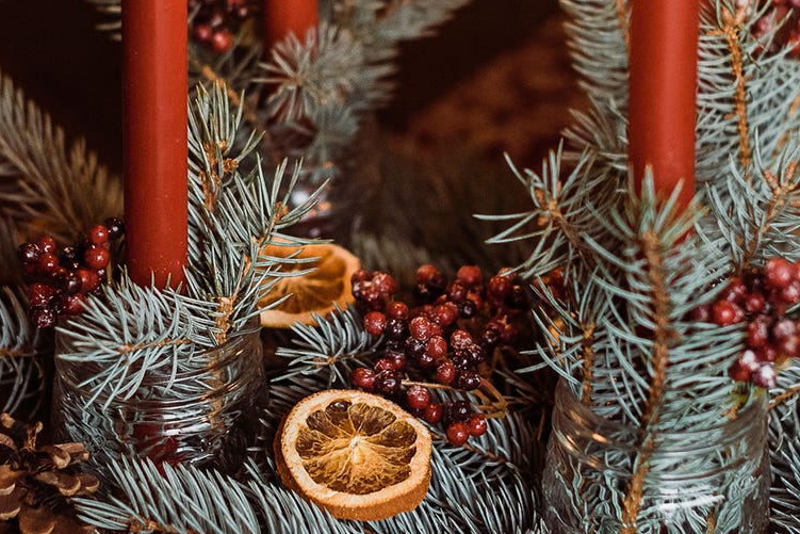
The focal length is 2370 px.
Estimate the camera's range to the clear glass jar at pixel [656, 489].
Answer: 29.1 inches
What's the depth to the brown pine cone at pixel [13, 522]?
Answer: 29.8 inches
